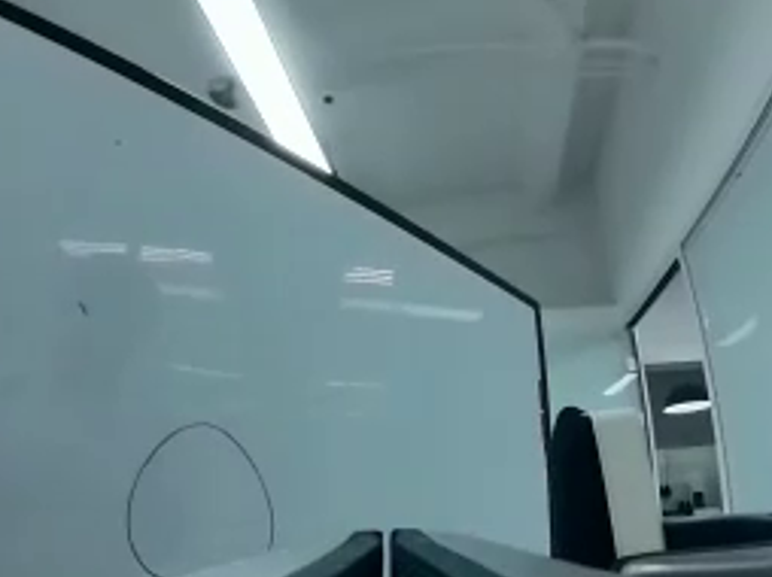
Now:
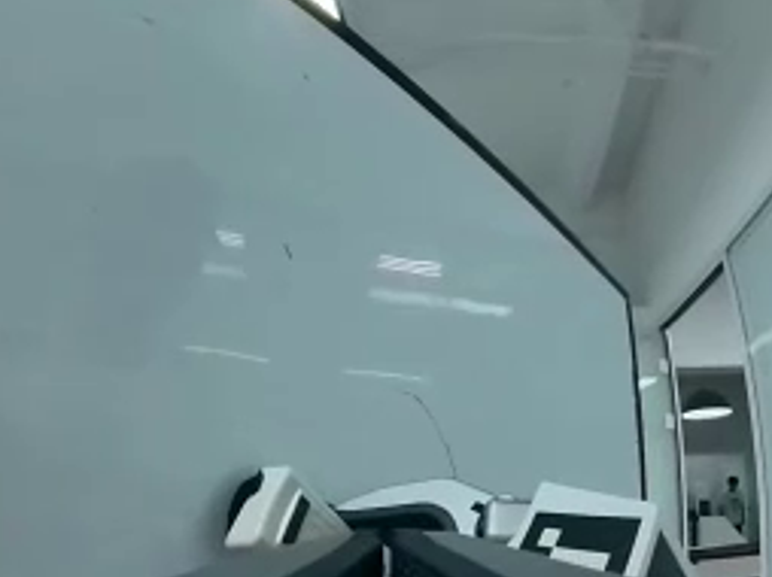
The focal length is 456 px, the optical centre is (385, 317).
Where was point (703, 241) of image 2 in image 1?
[659, 237]
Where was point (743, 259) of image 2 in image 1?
[697, 254]
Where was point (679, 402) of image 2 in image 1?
[652, 398]
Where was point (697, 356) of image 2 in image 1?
[664, 352]
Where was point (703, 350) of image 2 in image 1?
[669, 346]
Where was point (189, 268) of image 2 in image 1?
out of view
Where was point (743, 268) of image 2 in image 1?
[697, 263]
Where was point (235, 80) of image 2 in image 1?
[48, 166]
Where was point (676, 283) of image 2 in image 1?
[637, 281]
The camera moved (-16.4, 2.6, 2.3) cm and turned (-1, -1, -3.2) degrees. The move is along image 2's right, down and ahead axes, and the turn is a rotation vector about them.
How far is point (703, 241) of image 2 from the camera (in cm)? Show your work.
Same point in image 1: (659, 237)
Lens distortion: too large to triangulate
Estimated depth: about 196.9 cm
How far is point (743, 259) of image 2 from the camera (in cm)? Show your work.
Same point in image 1: (697, 254)
Lens distortion: too large to triangulate
Estimated depth: about 163.8 cm
